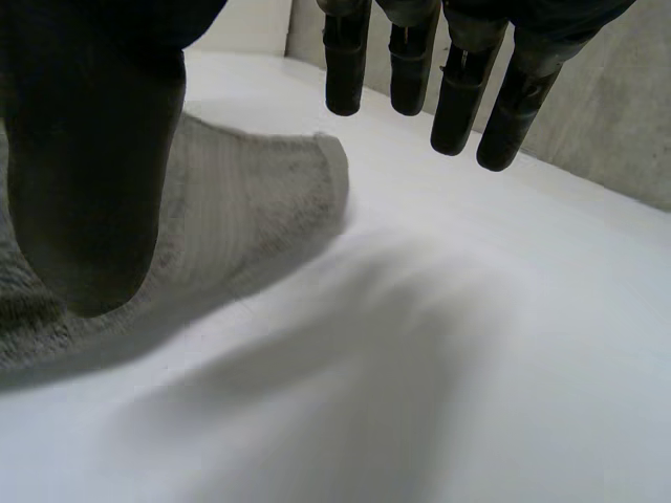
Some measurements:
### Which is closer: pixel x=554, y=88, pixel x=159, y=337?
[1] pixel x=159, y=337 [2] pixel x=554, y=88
1

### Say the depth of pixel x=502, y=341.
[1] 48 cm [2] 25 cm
2

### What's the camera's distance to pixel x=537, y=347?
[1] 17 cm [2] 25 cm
2

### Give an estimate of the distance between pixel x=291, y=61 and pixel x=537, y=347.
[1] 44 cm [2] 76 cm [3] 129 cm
2

